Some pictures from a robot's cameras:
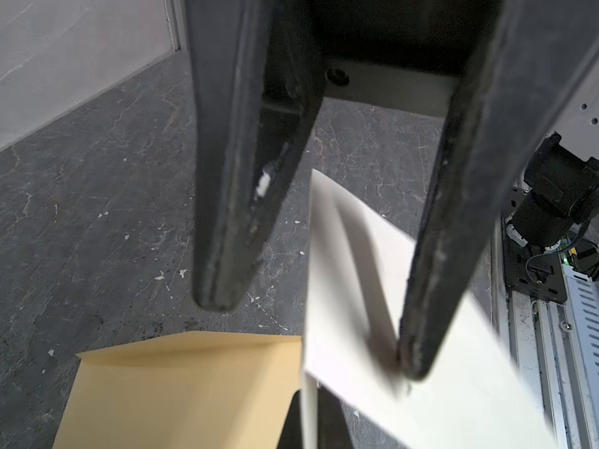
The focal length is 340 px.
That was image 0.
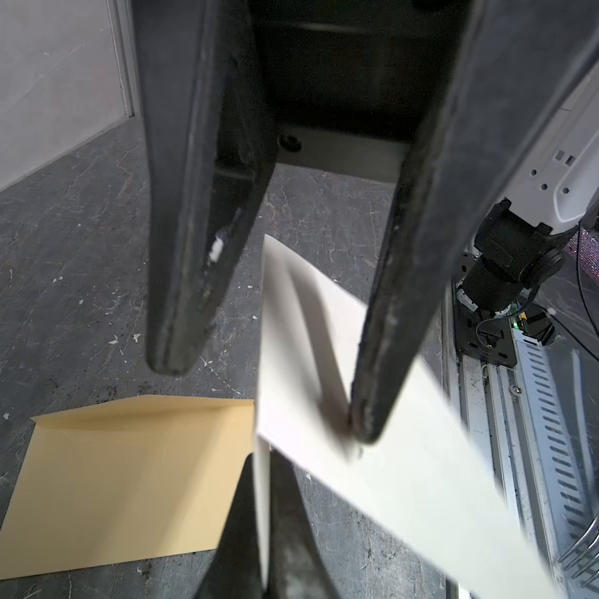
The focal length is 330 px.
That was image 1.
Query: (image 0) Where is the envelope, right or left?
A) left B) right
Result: A)
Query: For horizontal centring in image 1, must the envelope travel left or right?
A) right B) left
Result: A)
